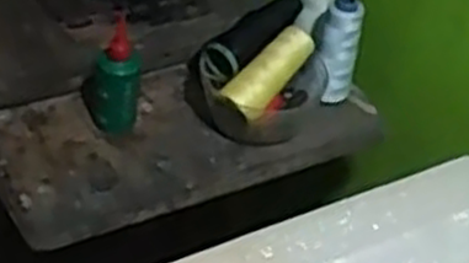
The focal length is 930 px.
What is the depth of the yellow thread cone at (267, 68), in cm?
90.4
